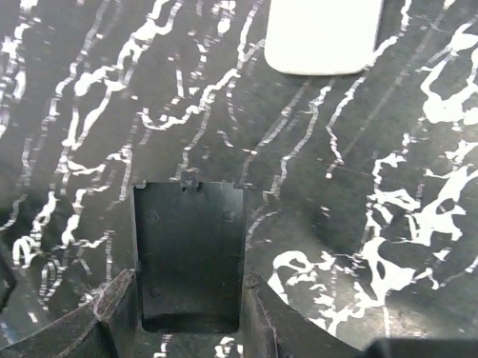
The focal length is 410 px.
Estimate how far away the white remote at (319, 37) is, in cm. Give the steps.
Actual span ~ 5.5 cm
Opposite edges: (267, 37), (376, 37)
Apparent span = 376 - 267 = 109 px
Depth = focal length * actual span / apparent span = 410 * 5.5 / 109 = 20.7 cm
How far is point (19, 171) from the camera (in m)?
0.381
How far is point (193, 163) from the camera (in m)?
0.270
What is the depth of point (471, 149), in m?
0.184
